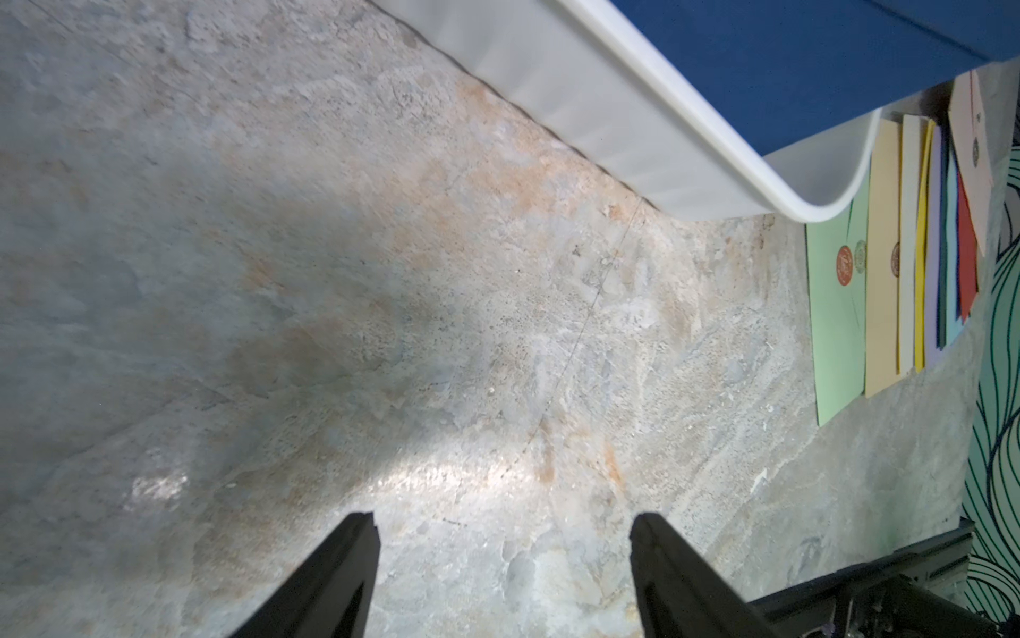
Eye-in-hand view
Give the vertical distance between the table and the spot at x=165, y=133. 0.0 inches
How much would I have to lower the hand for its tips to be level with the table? 2.2 inches
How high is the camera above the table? 5.4 inches
